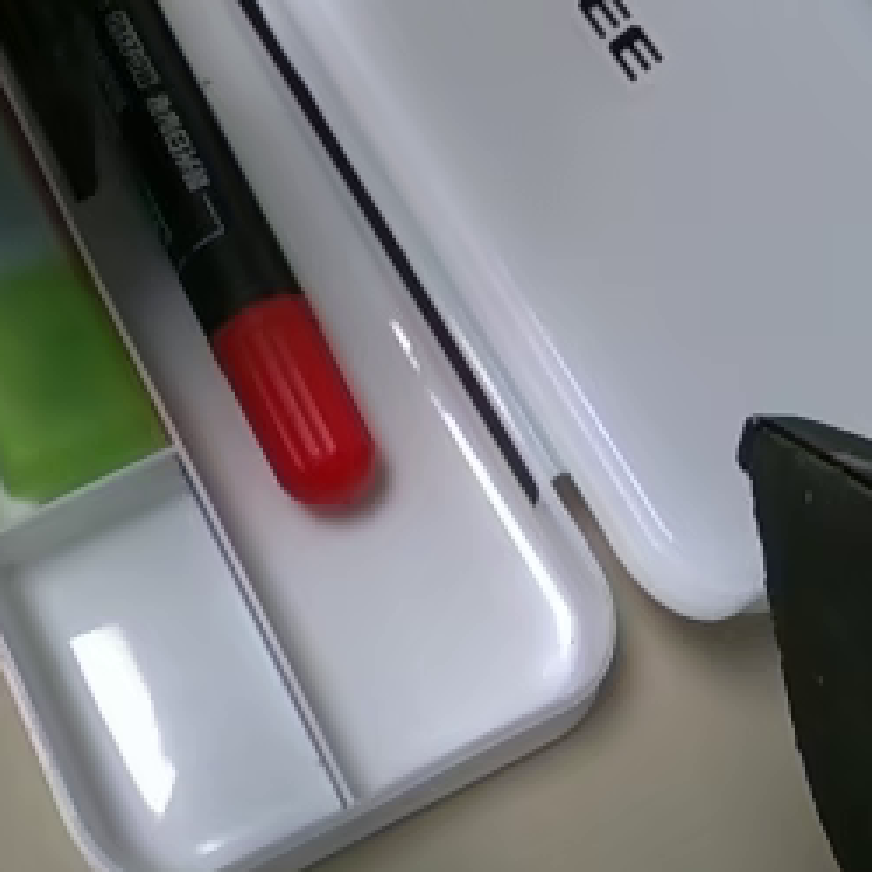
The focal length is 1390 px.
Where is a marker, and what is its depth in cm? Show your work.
Location: (274, 355)
Edges: (159, 228), (247, 184)
Apparent size = sqrt((247 - 159)^2 + (228 - 184)^2) = 98 px
Physical size: about 1.6 cm
Distance = focal length * physical size / apparent size = 1390 * 1.6 / 98 = 22.7 cm
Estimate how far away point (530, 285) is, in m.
0.22
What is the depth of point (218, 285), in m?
0.22
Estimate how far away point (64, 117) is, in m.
0.23
